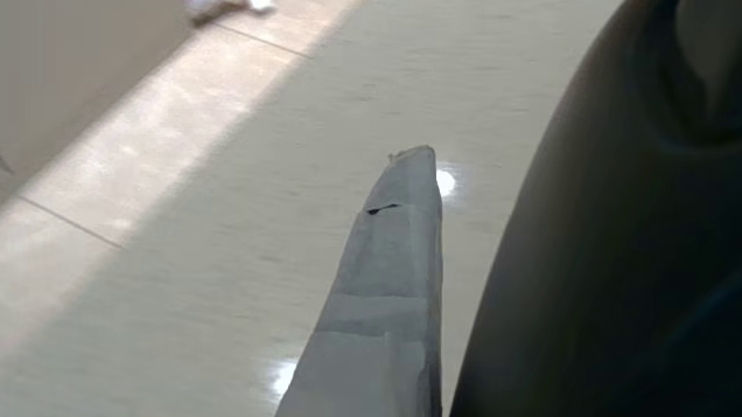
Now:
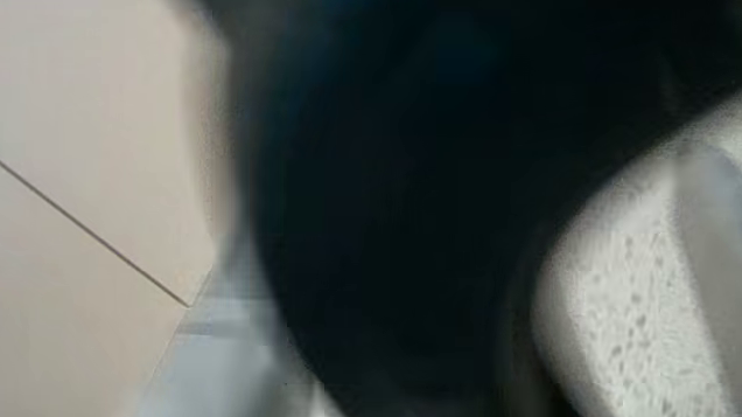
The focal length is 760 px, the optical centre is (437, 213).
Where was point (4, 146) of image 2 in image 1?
out of view
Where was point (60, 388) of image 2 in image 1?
out of view
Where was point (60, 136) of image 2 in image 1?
out of view
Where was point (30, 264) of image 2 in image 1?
out of view
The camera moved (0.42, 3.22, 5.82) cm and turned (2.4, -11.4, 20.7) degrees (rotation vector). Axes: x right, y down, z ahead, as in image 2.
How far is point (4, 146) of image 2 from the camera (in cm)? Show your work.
In image 1: out of view, so can't triangulate
Estimated depth ≈ 119.1 cm
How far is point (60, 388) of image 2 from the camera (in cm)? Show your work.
In image 1: out of view, so can't triangulate
Estimated depth ≈ 129.4 cm
